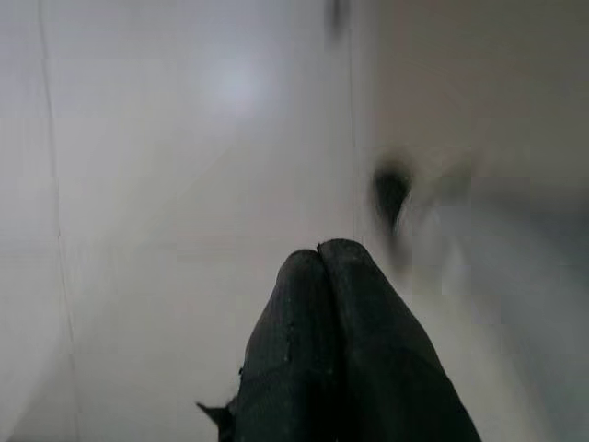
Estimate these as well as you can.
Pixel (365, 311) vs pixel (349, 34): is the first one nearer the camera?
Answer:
yep
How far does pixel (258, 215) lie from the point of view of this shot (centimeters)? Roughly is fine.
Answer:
roughly 66 centimeters
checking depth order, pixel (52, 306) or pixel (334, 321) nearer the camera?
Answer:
pixel (334, 321)
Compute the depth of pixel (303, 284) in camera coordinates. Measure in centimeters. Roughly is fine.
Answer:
roughly 7 centimeters
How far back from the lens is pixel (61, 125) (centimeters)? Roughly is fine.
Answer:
roughly 67 centimeters
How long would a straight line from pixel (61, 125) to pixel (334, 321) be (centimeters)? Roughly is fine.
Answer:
roughly 77 centimeters
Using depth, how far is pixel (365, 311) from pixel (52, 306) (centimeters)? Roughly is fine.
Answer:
roughly 85 centimeters
